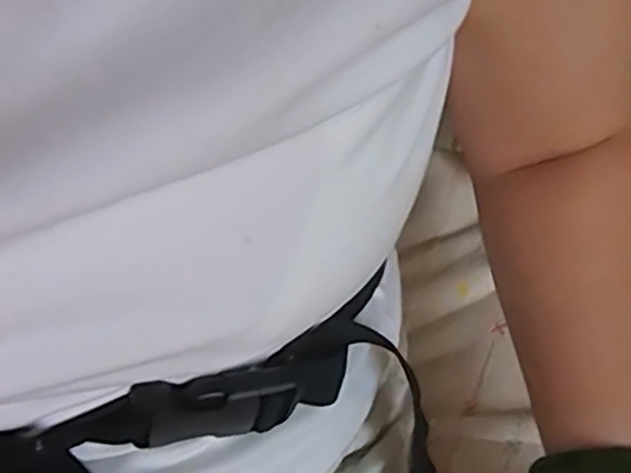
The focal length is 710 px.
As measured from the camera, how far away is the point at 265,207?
193 mm

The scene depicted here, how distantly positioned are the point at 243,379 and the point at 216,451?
47 millimetres

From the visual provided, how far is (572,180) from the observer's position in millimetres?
316

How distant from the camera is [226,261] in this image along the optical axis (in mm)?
197

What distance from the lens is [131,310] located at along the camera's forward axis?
199mm

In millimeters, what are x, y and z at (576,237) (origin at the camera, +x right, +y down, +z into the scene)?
(120, 1, 316)

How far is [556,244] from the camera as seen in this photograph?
12.66 inches

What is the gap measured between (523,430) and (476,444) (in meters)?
0.031

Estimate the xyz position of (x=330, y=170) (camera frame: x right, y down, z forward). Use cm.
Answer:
(0.5, -1.7, 19.6)

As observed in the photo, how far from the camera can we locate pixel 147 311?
20.0cm

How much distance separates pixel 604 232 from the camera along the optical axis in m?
0.311

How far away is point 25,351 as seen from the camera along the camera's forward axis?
0.206m

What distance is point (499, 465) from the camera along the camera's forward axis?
1.395 feet

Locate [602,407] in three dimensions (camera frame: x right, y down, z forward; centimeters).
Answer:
(12.7, 7.6, 29.9)
